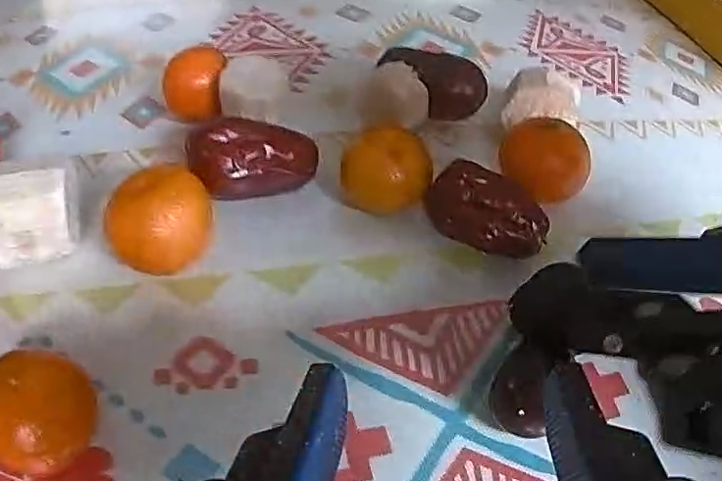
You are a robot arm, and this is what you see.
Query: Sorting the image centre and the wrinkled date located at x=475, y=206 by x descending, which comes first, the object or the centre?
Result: the object
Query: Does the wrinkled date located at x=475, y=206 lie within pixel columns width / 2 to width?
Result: yes
